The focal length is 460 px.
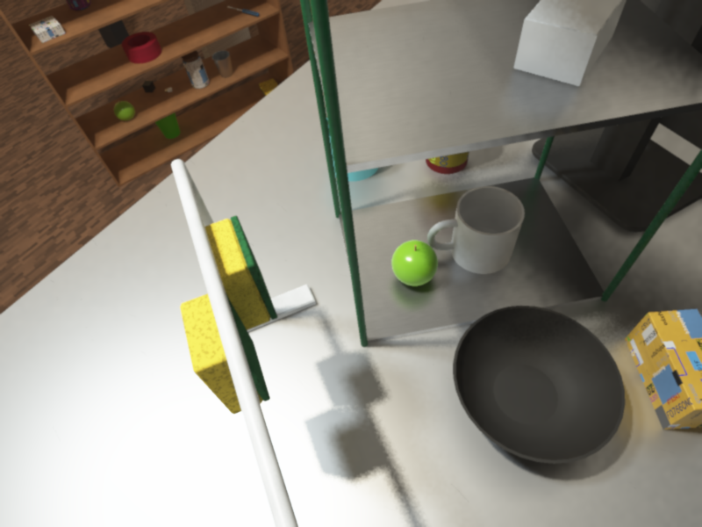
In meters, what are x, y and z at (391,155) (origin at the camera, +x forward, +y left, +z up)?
(0.346, -0.030, 0.080)

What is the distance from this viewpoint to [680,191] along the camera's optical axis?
17.00 inches

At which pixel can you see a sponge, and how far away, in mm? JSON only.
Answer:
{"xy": [240, 272], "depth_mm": 345}

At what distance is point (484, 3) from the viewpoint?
46.3cm

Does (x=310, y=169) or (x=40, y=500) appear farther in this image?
(x=310, y=169)

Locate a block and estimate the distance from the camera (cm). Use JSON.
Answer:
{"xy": [566, 38], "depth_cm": 35.3}

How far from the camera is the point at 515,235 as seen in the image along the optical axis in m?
0.58

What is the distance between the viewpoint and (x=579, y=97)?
0.37 metres

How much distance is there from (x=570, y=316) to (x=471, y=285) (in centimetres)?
12.7

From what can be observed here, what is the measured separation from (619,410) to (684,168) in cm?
44.2

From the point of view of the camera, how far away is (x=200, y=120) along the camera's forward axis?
1.92m

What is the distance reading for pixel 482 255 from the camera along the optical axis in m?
0.59

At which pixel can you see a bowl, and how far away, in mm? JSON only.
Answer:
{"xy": [539, 384], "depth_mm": 535}

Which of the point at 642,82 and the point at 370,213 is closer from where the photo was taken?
the point at 642,82

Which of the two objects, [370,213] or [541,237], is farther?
[370,213]

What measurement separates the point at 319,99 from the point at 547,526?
1.678 feet

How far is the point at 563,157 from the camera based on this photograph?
733mm

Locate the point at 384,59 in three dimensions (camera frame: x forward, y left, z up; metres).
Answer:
(0.420, -0.031, 0.184)

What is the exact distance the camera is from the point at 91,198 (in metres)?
1.72

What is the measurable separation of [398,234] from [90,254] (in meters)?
0.47

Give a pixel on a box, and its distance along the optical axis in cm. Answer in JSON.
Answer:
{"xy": [670, 364], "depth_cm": 47.7}
